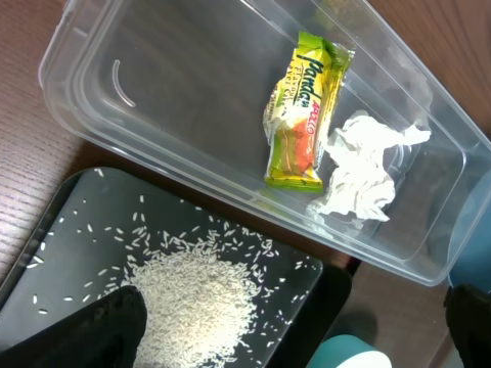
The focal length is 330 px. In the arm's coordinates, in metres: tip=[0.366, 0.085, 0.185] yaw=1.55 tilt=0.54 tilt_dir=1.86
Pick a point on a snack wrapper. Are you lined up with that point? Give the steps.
Snack wrapper: at (301, 107)
Going straight down, the gripper lands at: (171, 165)
Error right in the picture ≈ 0.091 m
Error up in the picture ≈ 0.042 m
Picture right, in the arm's axes = (cos(yaw), sin(yaw)) = (cos(1.55), sin(1.55)) = (0.021, 1.000)
Picture up, in the arm's axes = (-sin(yaw), cos(yaw)) = (-1.000, 0.021)
Move = error right × picture right + error up × picture up = 0.091 × (0.021, 1.000) + 0.042 × (-1.000, 0.021) = (-0.040, 0.092) m
New position = tip + move = (0.366, 0.085) + (-0.040, 0.092) = (0.326, 0.177) m
Distance to move = √((-0.040)² + 0.092²) = 0.100 m
Lined up (within 0.02 m)? 0.100 ≥ 0.02, so no
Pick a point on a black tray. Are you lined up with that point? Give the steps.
Black tray: at (96, 199)
Going straight down, the gripper lands at: (171, 165)
Error right in the picture ≈ -0.053 m
Error up in the picture ≈ -0.022 m
Picture right, in the arm's axes = (cos(yaw), sin(yaw)) = (cos(1.55), sin(1.55)) = (0.021, 1.000)
Picture up, in the arm's axes = (-sin(yaw), cos(yaw)) = (-1.000, 0.021)
Move = error right × picture right + error up × picture up = -0.053 × (0.021, 1.000) + (-0.022) × (-1.000, 0.021) = (0.021, -0.053) m
New position = tip + move = (0.366, 0.085) + (0.021, -0.053) = (0.387, 0.032) m
Distance to move = √(0.021² + (-0.053)²) = 0.057 m
Lined up (within 0.02 m)? 0.057 ≥ 0.02, so no
